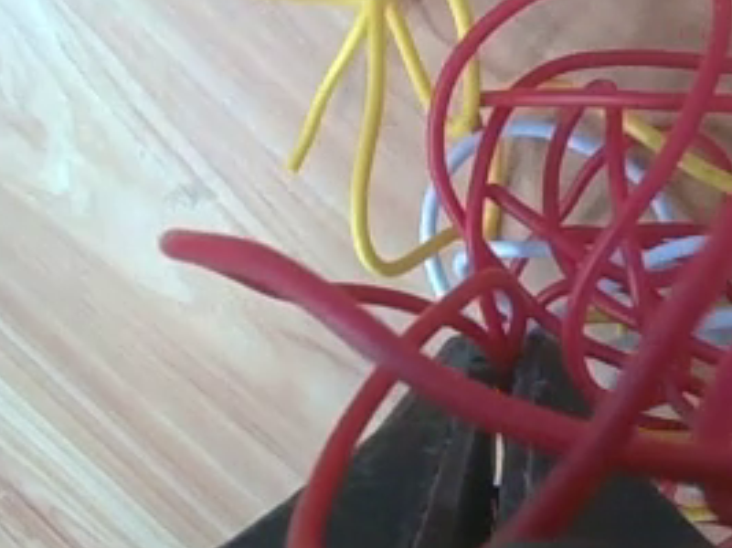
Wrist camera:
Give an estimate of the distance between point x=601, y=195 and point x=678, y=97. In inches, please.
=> 0.6 in
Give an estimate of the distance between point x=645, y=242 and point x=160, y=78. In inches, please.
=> 3.5 in
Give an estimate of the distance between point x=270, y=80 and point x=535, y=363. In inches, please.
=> 2.8 in
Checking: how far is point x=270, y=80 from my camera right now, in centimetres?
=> 17.9 cm
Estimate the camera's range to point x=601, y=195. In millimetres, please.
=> 143 mm
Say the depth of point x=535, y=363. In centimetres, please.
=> 12.7 cm
